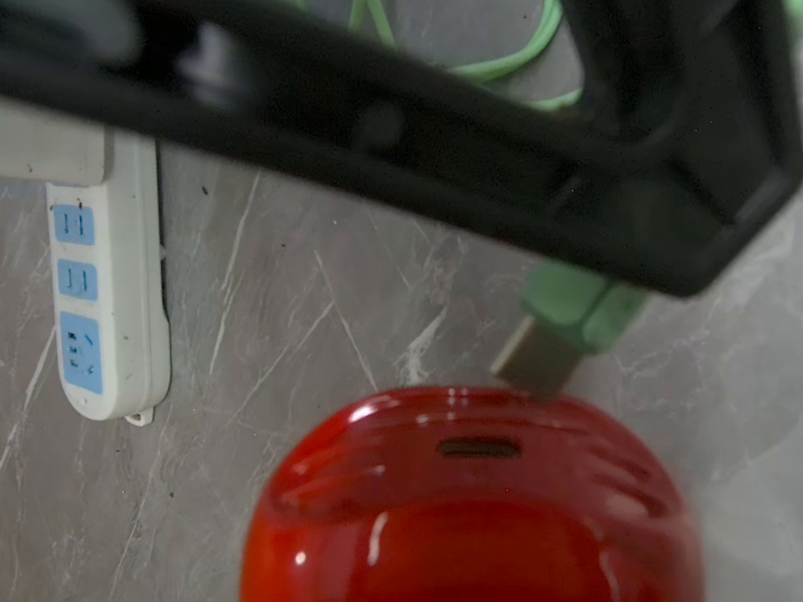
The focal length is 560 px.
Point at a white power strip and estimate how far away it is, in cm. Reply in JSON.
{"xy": [112, 321], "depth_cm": 25.4}
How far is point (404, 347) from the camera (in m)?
0.21
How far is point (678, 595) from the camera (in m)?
0.06
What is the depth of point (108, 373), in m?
0.26
